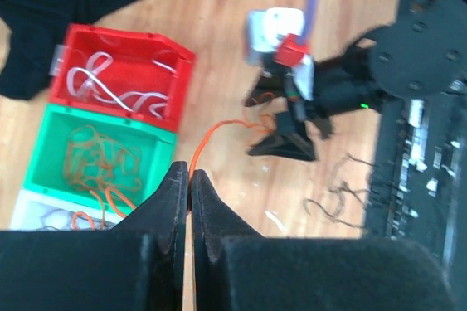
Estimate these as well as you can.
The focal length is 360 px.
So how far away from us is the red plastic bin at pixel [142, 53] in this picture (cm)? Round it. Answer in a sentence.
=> From the viewpoint of this photo, the red plastic bin at pixel [142, 53] is 54 centimeters away.
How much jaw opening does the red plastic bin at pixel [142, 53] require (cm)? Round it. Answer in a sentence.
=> The breadth of the red plastic bin at pixel [142, 53] is about 12 centimeters.
